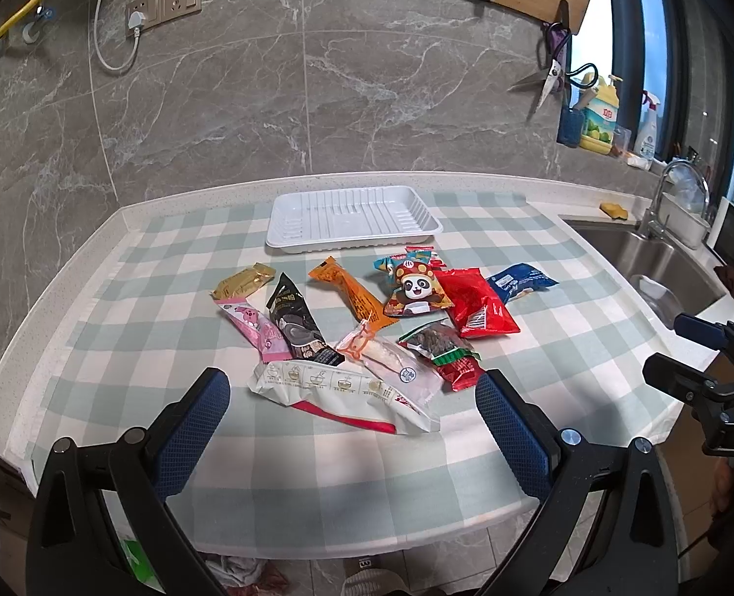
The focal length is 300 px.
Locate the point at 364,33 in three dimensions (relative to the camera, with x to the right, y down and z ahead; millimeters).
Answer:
(2, -557, 457)

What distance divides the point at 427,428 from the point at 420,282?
7.79 inches

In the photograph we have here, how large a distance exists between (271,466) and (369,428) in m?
0.098

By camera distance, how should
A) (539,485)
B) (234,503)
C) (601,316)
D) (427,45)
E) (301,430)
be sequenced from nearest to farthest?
(539,485), (234,503), (301,430), (601,316), (427,45)

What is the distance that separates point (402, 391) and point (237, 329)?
0.221 meters

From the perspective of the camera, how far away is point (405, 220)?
0.606 metres

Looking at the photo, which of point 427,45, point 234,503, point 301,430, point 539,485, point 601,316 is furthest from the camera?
point 427,45

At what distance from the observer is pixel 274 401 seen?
289 millimetres

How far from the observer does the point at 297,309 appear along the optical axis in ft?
1.091

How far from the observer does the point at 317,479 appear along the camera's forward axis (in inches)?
8.94

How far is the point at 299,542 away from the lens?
181 mm

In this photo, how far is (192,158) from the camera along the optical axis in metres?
0.549

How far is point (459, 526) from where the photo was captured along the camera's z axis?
0.634ft

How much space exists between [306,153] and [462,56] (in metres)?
0.452

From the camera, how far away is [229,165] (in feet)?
1.924

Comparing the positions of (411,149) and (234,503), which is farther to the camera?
(411,149)

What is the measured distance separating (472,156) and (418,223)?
0.303 meters

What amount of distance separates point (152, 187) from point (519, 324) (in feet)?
2.643

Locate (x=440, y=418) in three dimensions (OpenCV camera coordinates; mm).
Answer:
(73, 119, 277)

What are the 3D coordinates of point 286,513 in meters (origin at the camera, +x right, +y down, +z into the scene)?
(-0.065, 0.183, 0.201)

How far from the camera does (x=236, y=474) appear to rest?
0.223 m

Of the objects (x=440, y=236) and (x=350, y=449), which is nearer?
(x=350, y=449)
